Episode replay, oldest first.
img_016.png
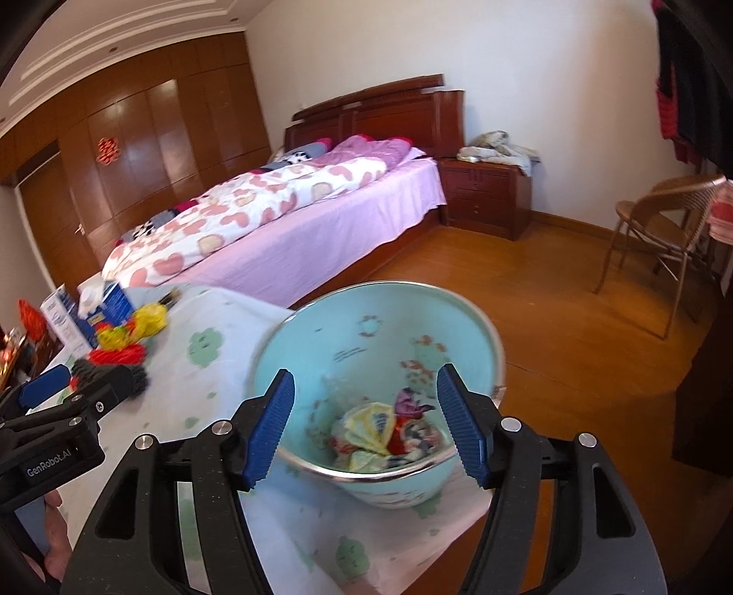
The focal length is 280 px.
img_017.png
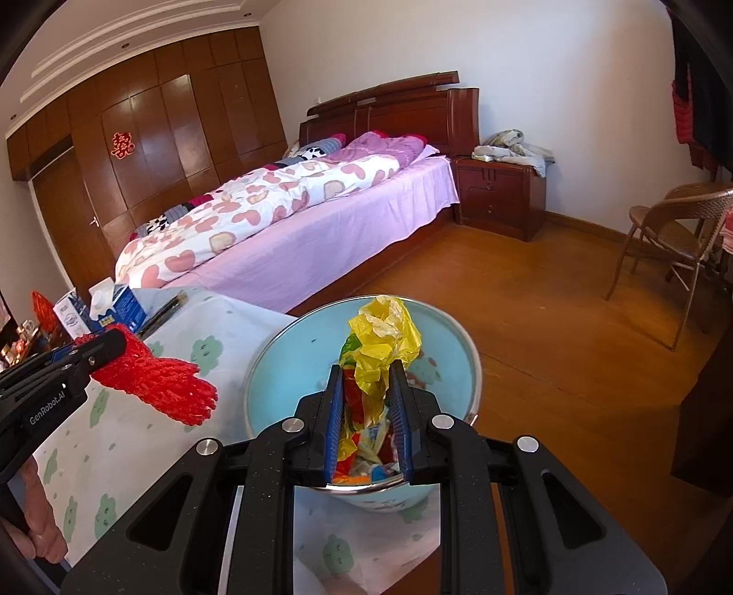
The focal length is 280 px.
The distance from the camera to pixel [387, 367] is 0.11m.
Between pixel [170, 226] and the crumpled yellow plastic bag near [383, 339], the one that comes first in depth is the crumpled yellow plastic bag near [383, 339].
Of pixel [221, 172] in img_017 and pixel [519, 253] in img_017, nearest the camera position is pixel [519, 253] in img_017.
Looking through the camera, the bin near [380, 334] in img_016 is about 0.35m away.
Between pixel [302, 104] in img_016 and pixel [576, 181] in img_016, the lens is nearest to pixel [576, 181] in img_016.
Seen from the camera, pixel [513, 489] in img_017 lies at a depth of 0.06m.
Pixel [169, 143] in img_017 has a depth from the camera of 2.35m.
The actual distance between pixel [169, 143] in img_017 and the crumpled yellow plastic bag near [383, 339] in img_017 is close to 3.67m.
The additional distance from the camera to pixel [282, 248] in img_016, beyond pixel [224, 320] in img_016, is 0.78m.
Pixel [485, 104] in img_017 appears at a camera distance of 1.46m.
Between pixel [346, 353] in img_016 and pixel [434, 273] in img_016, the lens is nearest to pixel [346, 353] in img_016.
